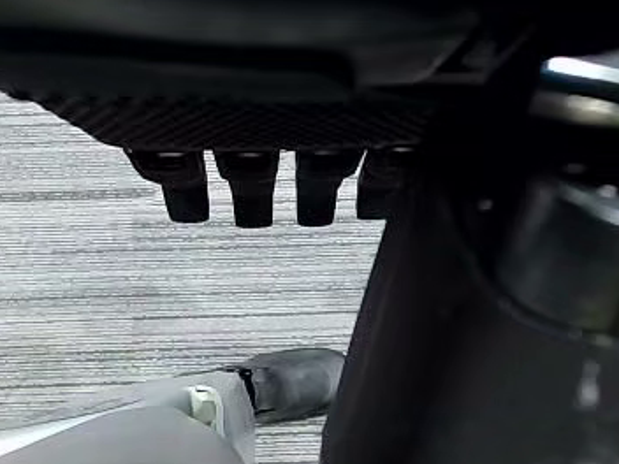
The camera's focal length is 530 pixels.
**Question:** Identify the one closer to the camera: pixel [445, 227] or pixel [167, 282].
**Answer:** Pixel [445, 227].

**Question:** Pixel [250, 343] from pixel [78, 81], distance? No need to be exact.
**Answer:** ~47 centimetres.

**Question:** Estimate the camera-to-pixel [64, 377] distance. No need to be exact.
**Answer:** ~51 centimetres.

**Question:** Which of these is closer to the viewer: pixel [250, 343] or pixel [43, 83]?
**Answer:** Pixel [43, 83].

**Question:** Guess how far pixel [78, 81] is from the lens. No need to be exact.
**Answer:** ~6 centimetres.

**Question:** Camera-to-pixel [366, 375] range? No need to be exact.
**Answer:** ~7 centimetres.

